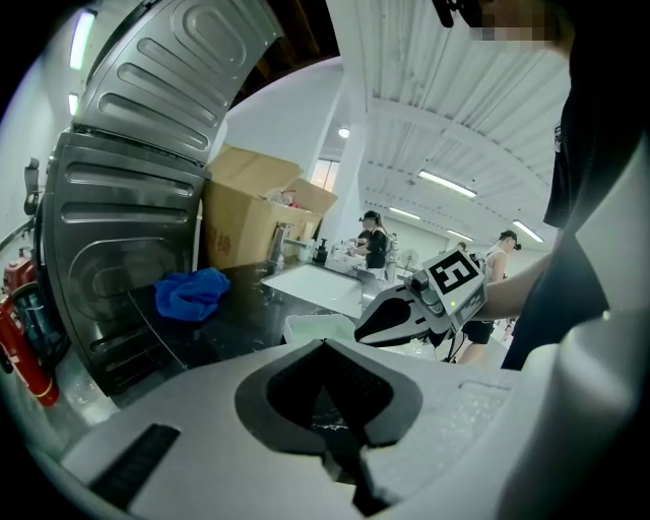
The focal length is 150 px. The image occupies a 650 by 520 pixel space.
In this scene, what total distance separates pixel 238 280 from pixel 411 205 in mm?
5277

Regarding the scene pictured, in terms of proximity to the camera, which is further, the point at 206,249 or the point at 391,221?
the point at 391,221

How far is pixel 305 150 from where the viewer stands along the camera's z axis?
1154mm

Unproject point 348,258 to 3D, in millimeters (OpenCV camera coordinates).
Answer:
(313, -25, 1954)

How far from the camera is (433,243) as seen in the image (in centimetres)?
456.0

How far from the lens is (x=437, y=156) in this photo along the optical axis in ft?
6.78

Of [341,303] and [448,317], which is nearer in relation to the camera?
[448,317]

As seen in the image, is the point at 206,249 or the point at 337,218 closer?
the point at 206,249

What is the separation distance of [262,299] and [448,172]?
12.331 feet

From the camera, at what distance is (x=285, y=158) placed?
1191 millimetres

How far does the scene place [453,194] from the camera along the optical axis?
3.00 metres

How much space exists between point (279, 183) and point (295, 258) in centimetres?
39.2

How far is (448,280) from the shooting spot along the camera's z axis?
16.7cm

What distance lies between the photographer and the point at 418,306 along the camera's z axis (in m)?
0.20

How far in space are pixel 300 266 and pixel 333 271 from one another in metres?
0.18

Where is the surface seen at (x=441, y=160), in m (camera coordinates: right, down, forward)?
(2.141, -1.829, 2.114)

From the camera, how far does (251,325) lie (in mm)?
234

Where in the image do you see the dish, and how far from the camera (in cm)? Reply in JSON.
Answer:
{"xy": [318, 326], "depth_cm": 26.4}
